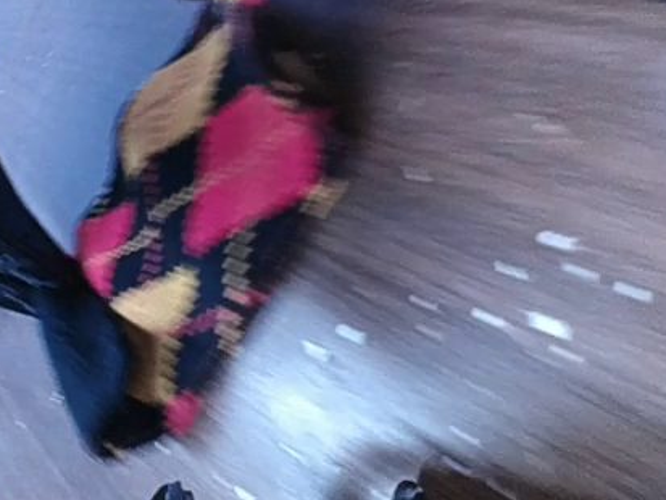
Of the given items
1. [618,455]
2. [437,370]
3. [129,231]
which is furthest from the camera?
[129,231]

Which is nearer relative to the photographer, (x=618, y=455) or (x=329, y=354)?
(x=618, y=455)

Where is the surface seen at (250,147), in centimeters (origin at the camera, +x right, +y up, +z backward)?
(-2.0, 2.4, -12.8)

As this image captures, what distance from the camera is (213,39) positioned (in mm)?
141

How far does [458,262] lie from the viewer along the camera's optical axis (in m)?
0.10

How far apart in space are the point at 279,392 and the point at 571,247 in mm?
69

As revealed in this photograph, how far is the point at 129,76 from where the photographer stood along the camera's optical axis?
0.18 m

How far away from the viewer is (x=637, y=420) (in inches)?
3.14

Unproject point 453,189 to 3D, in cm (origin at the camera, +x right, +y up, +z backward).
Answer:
(2.4, 1.2, -10.6)

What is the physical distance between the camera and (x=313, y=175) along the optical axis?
0.391 ft

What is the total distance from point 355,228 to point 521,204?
0.04 m

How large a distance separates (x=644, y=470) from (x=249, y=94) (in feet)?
0.38

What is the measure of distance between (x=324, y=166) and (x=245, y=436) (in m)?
0.07

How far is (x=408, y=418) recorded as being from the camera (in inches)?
4.06

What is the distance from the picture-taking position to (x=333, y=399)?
0.11 m

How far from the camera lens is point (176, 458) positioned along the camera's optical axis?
0.14m

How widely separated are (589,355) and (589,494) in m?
0.02

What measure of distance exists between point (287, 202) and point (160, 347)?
52mm

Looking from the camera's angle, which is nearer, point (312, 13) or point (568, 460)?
point (568, 460)

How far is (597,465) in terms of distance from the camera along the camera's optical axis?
82mm

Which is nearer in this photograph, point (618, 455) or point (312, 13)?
point (618, 455)

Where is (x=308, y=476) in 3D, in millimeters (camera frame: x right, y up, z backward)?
(-5, -49, -113)

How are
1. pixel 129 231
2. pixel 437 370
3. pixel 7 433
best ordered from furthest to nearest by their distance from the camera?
1. pixel 7 433
2. pixel 129 231
3. pixel 437 370
